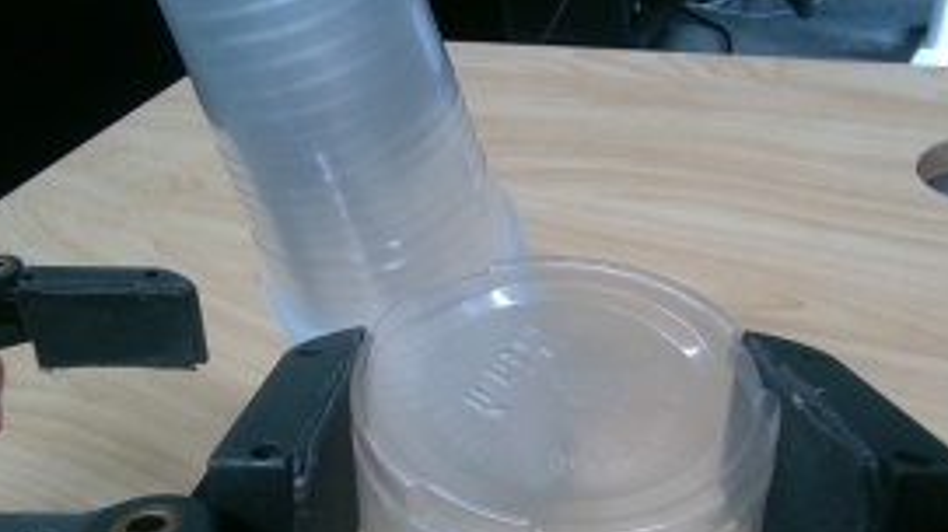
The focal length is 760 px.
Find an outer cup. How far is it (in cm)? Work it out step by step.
Position in the image: (564, 414)
Edge pixels: (362, 518), (757, 518)
Apparent size = 757 − 362 = 395 px
Real size ≈ 4.5 cm
Depth = focal length × real size / apparent size = 760 × 4.5 / 395 = 8.7 cm
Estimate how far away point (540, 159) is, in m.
0.39
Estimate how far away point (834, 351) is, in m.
0.26
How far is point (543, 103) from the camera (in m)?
0.44
